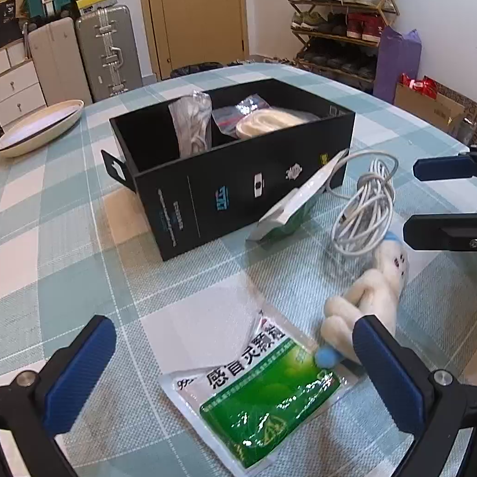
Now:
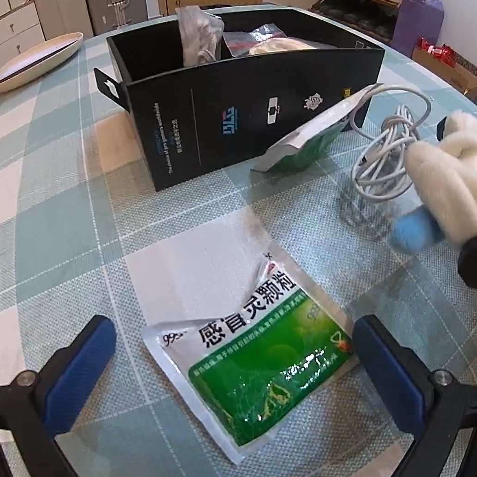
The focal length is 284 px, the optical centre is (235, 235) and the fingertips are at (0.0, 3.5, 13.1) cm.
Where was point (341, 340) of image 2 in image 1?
[327, 377]
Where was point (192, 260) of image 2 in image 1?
[198, 319]
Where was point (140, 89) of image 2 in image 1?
[145, 178]
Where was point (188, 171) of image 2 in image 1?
[189, 243]
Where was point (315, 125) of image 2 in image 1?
[295, 200]
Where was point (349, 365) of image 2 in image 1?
[337, 396]
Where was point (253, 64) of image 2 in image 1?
[238, 148]
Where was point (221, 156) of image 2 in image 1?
[217, 228]
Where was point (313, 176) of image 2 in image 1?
[298, 238]
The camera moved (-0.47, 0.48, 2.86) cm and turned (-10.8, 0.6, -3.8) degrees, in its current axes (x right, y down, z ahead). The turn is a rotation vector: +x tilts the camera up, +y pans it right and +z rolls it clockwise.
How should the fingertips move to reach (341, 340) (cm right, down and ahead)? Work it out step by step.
Match in image 1: (327, 377)
Lens distortion: large, but it has little effect on this depth
With the camera's turn undone = (327, 377) rotated by (10.8, -0.6, 3.8) degrees = (310, 320)
Parallax in x = 310 − 341 = -31 px
Pixels from centre = 310 − 235 = 75 px
Depth = (focal length × move right − pixels from centre × move ahead) ÷ parallax = (284 × (-0.47) − 75 × 2.86) ÷ (-31) = (-133.48 − 214.5) ÷ (-31) = -347.98 ÷ (-31) = 11.2 cm
Right of the camera ≈ 4.6 cm
Down from the camera ≈ 4.6 cm
Offset = (right, down, depth) − fingertips = (4.6, 4.6, 11.2) − (0.0, 3.5, 13.1) = (4.6, 1.1, -1.9) cm
Between the fingers? maybe
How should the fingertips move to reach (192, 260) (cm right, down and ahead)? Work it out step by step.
Match in image 1: (198, 319)
Lens distortion: small
With the camera's turn undone = (198, 319) rotated by (10.8, -0.6, 3.8) degrees = (193, 261)
Parallax in x = 193 − 192 = 1 px, too small to triangulate
Depth by eye ≈ 14.4 cm
Right of the camera = (x − centre x) × depth ÷ focal length = (192 − 235) × 14.4 ÷ 284 = -2.2 cm
Down from the camera = (y − centre y) × depth ÷ focal length = (260 − 235) × 14.4 ÷ 284 = 1.3 cm
Offset = (right, down, depth) − fingertips = (-2.2, 1.3, 14.4) − (0.0, 3.5, 13.1) = (-2.2, -2.2, 1.3) cm
Between the fingers? no
